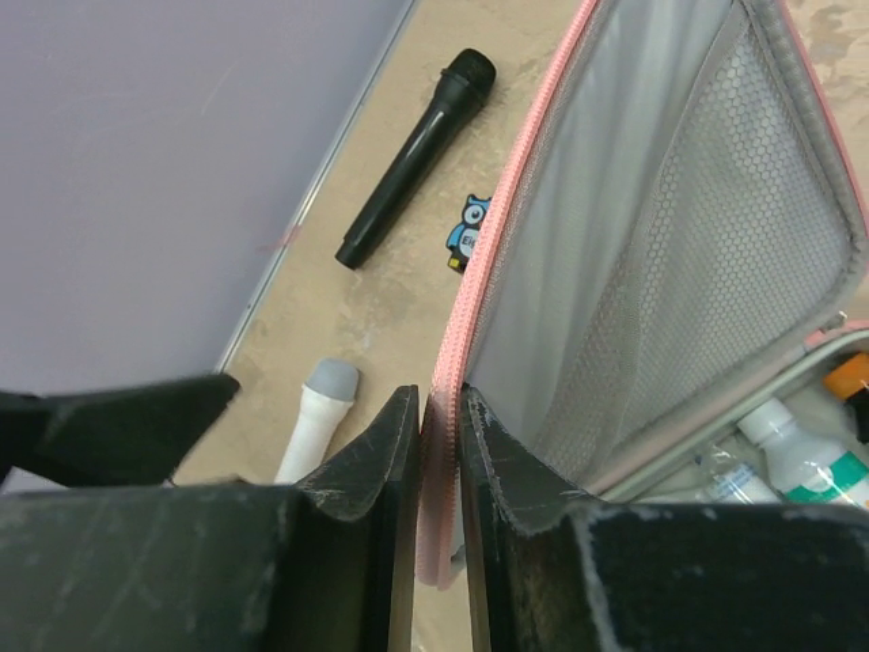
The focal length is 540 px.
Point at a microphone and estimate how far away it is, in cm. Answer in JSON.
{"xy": [466, 82], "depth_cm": 47.7}
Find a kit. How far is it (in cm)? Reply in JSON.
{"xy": [668, 264], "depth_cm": 22.4}
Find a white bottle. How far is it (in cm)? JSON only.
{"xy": [812, 469], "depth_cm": 29.0}
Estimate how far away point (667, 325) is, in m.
0.24
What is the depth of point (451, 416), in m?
0.14
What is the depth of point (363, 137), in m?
0.58
